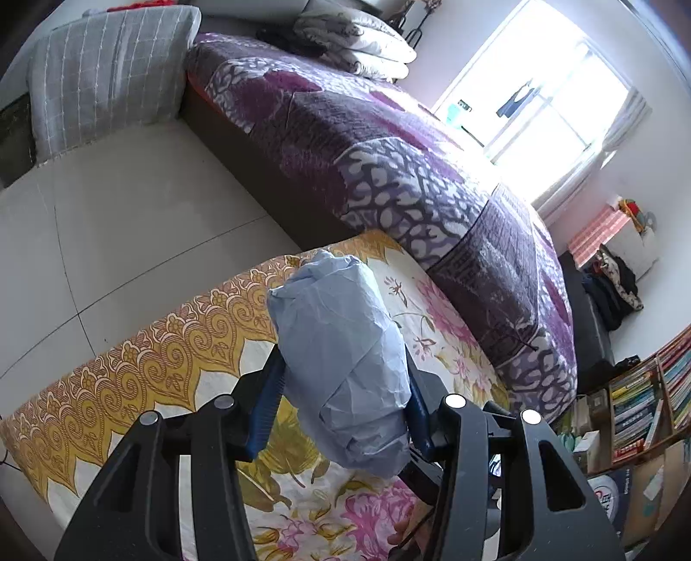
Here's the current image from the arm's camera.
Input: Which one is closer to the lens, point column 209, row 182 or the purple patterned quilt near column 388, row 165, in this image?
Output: The purple patterned quilt near column 388, row 165.
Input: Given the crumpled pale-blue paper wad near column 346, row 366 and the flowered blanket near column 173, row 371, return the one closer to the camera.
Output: The crumpled pale-blue paper wad.
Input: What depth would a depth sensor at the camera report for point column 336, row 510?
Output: 21.0 cm.
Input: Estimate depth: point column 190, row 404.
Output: 21.0 cm.
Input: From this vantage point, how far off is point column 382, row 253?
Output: 46.1 cm.
